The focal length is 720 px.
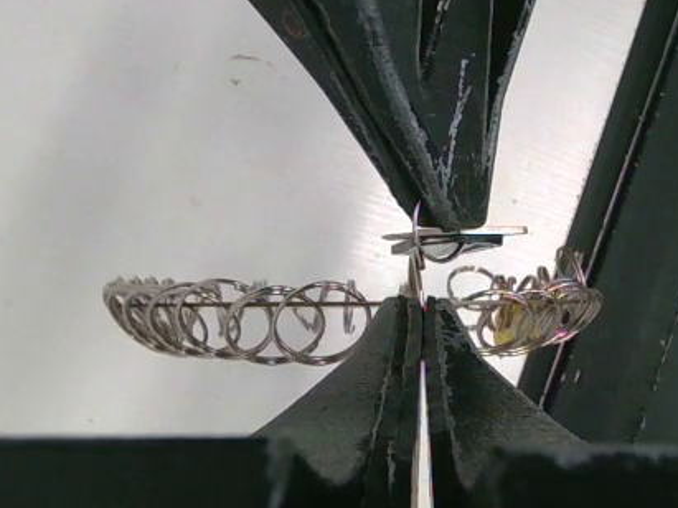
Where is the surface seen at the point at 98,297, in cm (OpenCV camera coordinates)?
(-13.9, 2.5, 44.3)

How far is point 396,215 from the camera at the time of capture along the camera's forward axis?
0.449 metres

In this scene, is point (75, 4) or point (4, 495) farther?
point (75, 4)

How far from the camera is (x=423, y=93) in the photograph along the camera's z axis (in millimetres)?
137

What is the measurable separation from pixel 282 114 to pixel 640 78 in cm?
24.3

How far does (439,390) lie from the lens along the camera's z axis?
93 mm

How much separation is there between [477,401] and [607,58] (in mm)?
430

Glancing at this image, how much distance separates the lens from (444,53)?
14.0 cm

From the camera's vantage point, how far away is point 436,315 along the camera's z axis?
12.7 cm

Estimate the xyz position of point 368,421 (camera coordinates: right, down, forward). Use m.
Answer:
(0.004, 0.019, 0.084)

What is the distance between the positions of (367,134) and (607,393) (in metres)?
0.375

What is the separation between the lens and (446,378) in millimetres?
97

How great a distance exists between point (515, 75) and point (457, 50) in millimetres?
336

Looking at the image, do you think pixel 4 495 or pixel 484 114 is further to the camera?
pixel 484 114

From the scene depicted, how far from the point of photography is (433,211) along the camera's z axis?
0.483 ft

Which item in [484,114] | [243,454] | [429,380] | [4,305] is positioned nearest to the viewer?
[243,454]

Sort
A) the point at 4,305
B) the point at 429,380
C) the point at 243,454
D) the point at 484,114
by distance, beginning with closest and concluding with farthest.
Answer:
the point at 243,454 → the point at 429,380 → the point at 484,114 → the point at 4,305

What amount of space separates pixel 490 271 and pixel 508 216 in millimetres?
38

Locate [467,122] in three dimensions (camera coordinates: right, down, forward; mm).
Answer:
(27, -27, 146)

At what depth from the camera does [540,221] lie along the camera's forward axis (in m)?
0.453

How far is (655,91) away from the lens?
46.5cm

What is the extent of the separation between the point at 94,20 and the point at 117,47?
0.069 ft

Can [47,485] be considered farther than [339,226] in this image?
No
